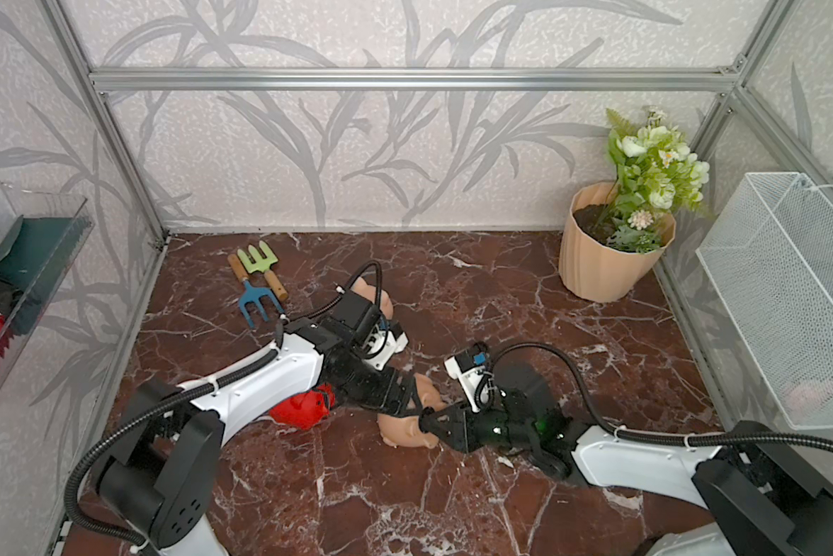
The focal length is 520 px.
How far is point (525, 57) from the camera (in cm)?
95.8
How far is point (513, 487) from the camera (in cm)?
86.1
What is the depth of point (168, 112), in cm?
103.1
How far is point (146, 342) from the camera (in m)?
1.041
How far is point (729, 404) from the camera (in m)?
1.004
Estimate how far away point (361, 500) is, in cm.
84.8
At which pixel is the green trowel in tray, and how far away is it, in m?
(35, 252), 0.769 m
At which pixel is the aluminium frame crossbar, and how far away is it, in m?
(108, 81), 0.949 m
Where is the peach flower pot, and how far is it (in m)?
(592, 268), 1.004 m
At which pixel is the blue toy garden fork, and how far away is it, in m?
(249, 294), 1.100 m
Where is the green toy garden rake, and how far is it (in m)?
(264, 264), 1.155 m
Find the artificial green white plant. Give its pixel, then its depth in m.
(659, 175), 0.889 m
